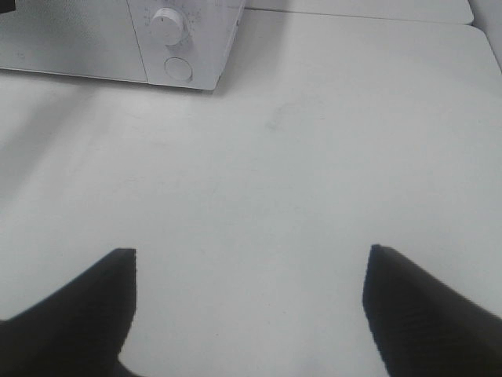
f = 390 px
[request] In a straight line, is the microwave at 158,42 within 20 centimetres of where the gripper's fingertips are? Return a boolean.
[reply] false
[request] Looking at this photo, which direction (right or left) should the gripper shift to line up with the round button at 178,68?
[reply] left
[request] gripper needs to back off from the round button — up or down in the frame?
[reply] down
